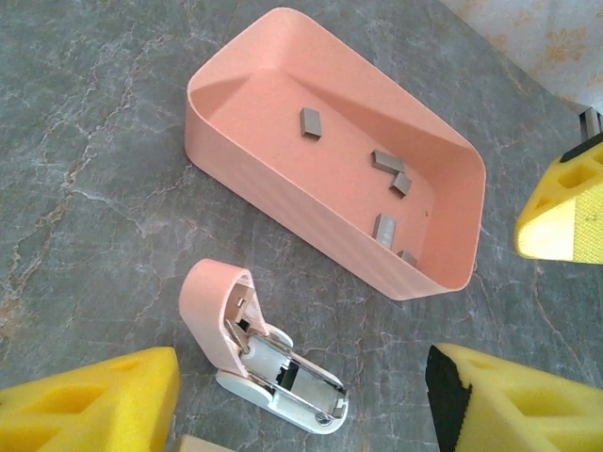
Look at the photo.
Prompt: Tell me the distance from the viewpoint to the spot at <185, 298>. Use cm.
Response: Roughly 11.4 cm

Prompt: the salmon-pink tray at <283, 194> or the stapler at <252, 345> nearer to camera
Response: The stapler

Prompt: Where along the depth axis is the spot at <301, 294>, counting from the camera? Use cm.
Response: Roughly 20.3 cm

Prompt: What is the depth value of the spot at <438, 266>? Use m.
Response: Roughly 0.228 m

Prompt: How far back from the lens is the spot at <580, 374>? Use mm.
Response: Roughly 275 mm

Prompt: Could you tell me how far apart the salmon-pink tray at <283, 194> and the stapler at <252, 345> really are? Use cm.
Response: Roughly 7.4 cm

